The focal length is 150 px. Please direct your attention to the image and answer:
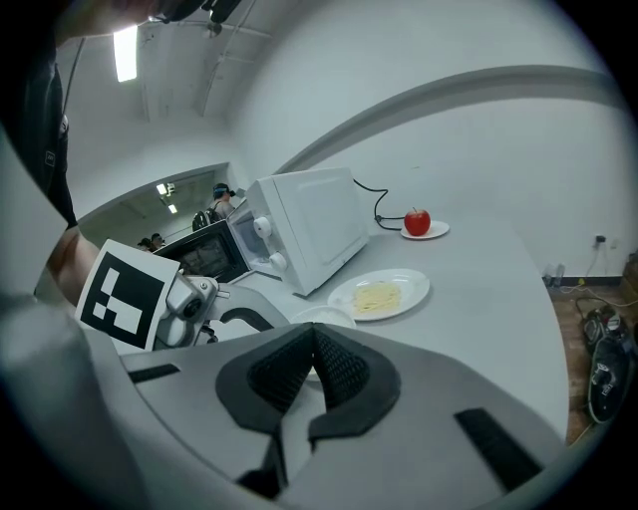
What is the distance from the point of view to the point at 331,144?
1267 mm

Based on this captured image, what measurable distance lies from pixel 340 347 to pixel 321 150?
1.697 meters

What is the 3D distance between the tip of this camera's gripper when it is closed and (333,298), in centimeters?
17.6

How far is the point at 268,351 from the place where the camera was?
6.5 centimetres

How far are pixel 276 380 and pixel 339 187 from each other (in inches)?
15.54

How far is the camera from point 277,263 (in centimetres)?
29.1

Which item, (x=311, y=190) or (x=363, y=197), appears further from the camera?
(x=363, y=197)

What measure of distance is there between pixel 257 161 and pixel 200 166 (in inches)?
40.84

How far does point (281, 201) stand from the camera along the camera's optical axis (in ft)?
0.851

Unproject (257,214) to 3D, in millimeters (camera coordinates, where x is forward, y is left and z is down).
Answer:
(285, 117, -75)

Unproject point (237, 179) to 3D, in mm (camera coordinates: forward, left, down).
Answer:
(2380, 1410, -1308)

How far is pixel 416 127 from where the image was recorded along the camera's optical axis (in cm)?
75.2

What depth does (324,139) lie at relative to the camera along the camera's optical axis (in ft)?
4.048

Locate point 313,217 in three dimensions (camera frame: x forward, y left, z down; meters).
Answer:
(0.308, 0.005, -0.072)

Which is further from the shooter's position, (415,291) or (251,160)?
(251,160)

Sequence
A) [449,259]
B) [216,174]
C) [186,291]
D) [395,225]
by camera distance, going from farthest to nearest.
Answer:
[216,174] → [395,225] → [449,259] → [186,291]

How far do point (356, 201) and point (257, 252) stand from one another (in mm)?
469

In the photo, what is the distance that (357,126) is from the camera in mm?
1009

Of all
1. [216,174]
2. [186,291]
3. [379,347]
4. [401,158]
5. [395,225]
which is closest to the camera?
[379,347]

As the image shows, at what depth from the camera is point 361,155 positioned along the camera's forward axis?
1143mm

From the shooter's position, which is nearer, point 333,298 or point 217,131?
point 333,298

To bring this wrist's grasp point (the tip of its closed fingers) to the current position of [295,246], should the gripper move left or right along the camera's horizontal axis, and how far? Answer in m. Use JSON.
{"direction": "left", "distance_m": 0.032}

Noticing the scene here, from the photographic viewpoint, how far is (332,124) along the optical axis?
104.0 cm

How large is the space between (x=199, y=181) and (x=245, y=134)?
109.32 inches

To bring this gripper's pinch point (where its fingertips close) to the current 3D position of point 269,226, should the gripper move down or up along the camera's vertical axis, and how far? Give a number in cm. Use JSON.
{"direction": "up", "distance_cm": 10.1}

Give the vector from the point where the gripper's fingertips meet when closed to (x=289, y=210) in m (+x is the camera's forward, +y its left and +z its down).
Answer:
(0.164, 0.042, -0.130)

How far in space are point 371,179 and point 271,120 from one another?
1427 mm
